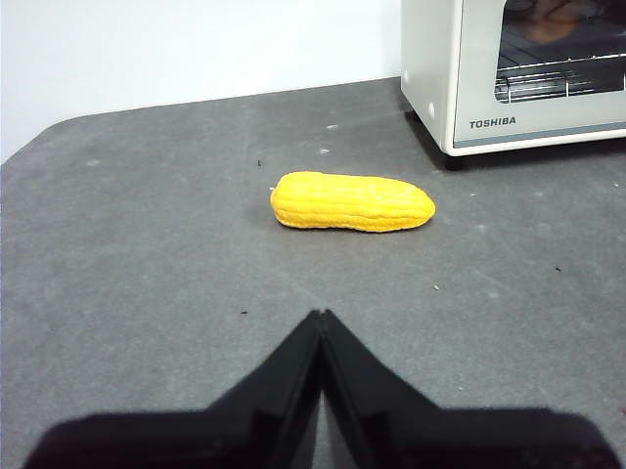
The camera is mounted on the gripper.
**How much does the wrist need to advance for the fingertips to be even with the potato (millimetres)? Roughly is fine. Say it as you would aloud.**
two hundred eighty-three millimetres

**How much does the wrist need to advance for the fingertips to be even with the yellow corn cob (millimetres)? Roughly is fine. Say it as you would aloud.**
two hundred thirty-seven millimetres

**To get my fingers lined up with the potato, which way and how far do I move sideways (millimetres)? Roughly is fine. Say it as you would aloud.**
right one hundred eighty-one millimetres

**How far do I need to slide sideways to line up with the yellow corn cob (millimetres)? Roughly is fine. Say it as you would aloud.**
right twenty-five millimetres

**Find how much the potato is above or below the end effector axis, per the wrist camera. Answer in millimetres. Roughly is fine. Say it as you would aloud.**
up one hundred six millimetres

